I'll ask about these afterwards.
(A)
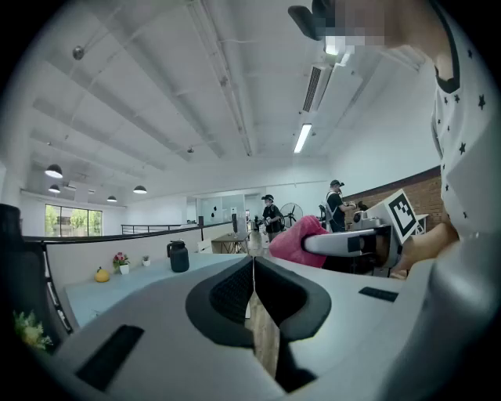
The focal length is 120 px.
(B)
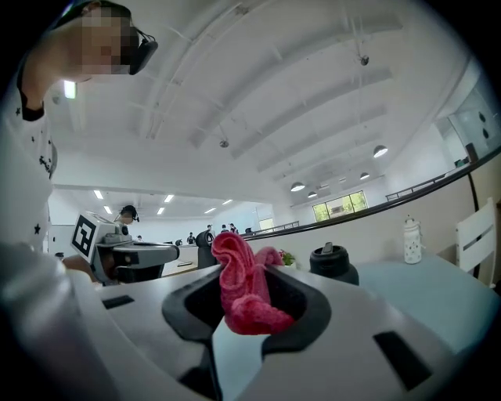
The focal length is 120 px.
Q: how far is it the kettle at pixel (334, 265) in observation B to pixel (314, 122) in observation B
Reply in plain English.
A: The real-world distance between the kettle at pixel (334, 265) in observation B and pixel (314, 122) in observation B is approximately 4.18 m.
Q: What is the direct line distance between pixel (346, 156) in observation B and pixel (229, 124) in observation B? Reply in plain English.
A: The distance separating pixel (346, 156) in observation B and pixel (229, 124) in observation B is roughly 5.00 m.
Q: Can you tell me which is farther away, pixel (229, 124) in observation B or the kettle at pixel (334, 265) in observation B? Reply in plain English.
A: Of the two, pixel (229, 124) in observation B and the kettle at pixel (334, 265) in observation B, the farther is pixel (229, 124) in observation B.
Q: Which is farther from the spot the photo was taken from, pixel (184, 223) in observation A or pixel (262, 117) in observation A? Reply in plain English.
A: Between pixel (184, 223) in observation A and pixel (262, 117) in observation A, the more distant from the lens is pixel (184, 223) in observation A.
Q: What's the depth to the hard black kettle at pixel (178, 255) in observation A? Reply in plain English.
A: Measured from the camera, the hard black kettle at pixel (178, 255) in observation A is 0.70 m away.
